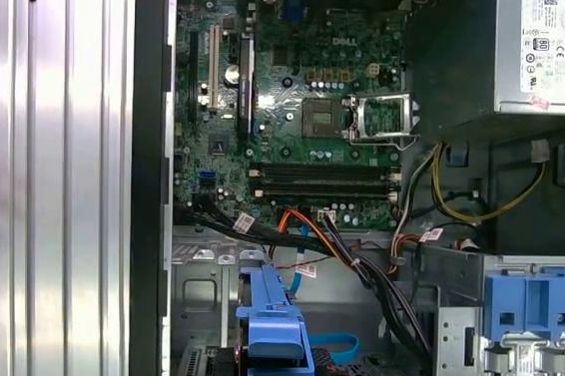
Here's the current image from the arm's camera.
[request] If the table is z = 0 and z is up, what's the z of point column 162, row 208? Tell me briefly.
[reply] Measured up from the table, point column 162, row 208 is at 6.7 inches.
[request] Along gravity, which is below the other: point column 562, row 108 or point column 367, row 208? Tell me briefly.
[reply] Of point column 562, row 108 and point column 367, row 208, point column 367, row 208 is lower.
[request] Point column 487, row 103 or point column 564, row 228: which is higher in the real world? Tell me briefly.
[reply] The one that's higher is point column 487, row 103.
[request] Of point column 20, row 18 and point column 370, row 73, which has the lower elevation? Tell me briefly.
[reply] The one that's lower is point column 20, row 18.
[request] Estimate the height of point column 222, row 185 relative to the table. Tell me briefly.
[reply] Point column 222, row 185 is 0.8 inches above the table.
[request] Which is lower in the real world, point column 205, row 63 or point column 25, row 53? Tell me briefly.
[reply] The one that's lower is point column 25, row 53.
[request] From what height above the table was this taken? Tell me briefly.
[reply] The camera is 17.3 inches above the table.
